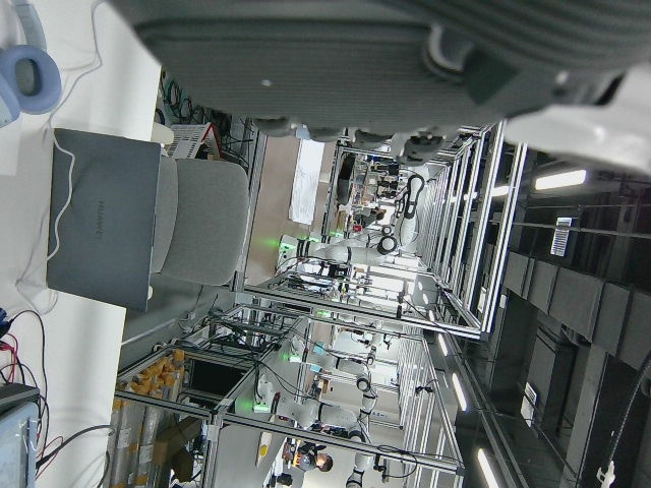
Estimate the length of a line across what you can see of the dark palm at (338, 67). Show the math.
Real size ≈ 8.9 cm
Edge pixels: (163, 67), (631, 67)
Size in pixels = 631 - 163 = 468 px
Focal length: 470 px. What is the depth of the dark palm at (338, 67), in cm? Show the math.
Distance from the camera = focal length * real size / size in pixels = 470 * 8.9 / 468 = 8.9 cm
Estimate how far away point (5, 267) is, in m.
0.820
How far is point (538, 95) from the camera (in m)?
0.086
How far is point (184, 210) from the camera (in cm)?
125.7
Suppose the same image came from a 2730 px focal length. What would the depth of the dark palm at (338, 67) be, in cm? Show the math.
Distance from the camera = focal length * real size / size in pixels = 2730 * 8.9 / 468 = 51.9 cm
